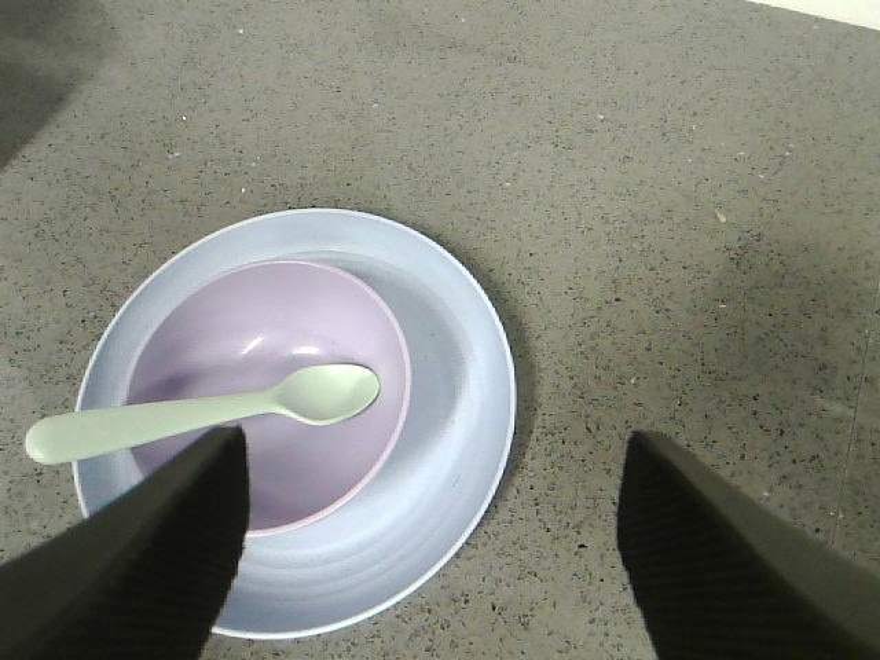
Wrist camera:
Q1. If the camera pans left, does the bowl at (267, 319) leave the frame later or earlier than whatever is at the centre right now?
A1. Later.

Q2. If the wrist turned the camera toward the bowl at (267, 319), would it be turning right or left?
A2. Left.

